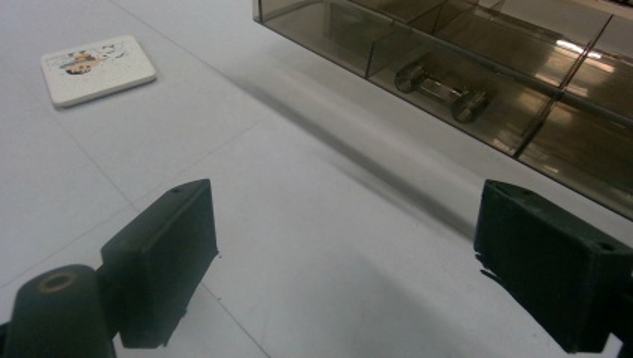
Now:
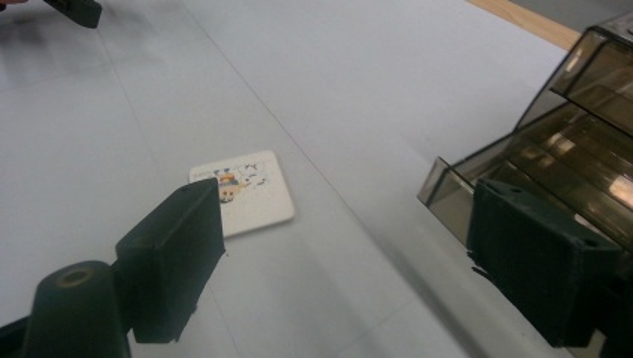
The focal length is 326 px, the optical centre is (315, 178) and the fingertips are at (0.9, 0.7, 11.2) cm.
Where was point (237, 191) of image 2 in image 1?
[94, 64]
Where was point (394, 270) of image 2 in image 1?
[254, 100]
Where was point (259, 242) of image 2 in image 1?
[122, 100]
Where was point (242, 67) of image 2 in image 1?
out of view
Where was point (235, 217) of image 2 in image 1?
[93, 81]
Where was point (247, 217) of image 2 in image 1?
[106, 80]
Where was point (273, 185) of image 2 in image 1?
[133, 56]
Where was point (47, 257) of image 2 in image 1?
out of view
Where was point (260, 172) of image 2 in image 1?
[118, 49]
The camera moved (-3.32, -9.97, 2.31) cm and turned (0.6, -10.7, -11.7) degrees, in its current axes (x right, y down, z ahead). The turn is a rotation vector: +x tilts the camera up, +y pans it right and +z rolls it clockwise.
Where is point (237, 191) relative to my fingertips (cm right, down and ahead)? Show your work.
Match in image 1: (94, 64)
Lens distortion: small
Corrected for the turn = (94, 64) rotated by (-0.6, 10.7, 11.7) degrees = (198, 46)
Parallax in y = 46 - 191 = -145 px
Pixels from centre = 46 - 178 = -132 px
Depth = (focal length * move down - pixels from centre * move ahead) / parallax = (326 * (-9.97) - (-132) * 2.31) / (-145) = (-3250.22 - (-304.92)) / (-145) = -2945.3 / (-145) = 20.3 cm
Right of the camera = (x - centre x) * depth / focal length = (237 - 315) * 20.3 / 326 = -4.9 cm
Down from the camera = (y - centre y) * depth / focal length = (191 - 178) * 20.3 / 326 = 0.8 cm
Offset = (right, down, depth) - fingertips = (-4.9, 0.8, 20.3) - (0.9, 0.7, 11.2) = (-5.8, 0.1, 9.1) cm
Would closing now pinch that exact spot? no
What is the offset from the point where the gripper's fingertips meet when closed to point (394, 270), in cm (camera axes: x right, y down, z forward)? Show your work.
Match in image 1: (254, 100)
Lens distortion: small
Corrected for the turn = (254, 100) rotated by (-0.6, 10.7, 11.7) degrees = (332, 100)
Parallax in y = 100 - 270 = -170 px
Pixels from centre = 100 - 178 = -78 px
Depth = (focal length * move down - pixels from centre * move ahead) / parallax = (326 * (-9.97) - (-78) * 2.31) / (-170) = (-3250.22 - (-180.18)) / (-170) = -3070.04 / (-170) = 18.1 cm
Right of the camera = (x - centre x) * depth / focal length = (394 - 315) * 18.1 / 326 = 4.4 cm
Down from the camera = (y - centre y) * depth / focal length = (270 - 178) * 18.1 / 326 = 5.1 cm
Offset = (right, down, depth) - fingertips = (4.4, 5.1, 18.1) - (0.9, 0.7, 11.2) = (3.5, 4.4, 6.9) cm
Would closing now pinch that exact spot? no
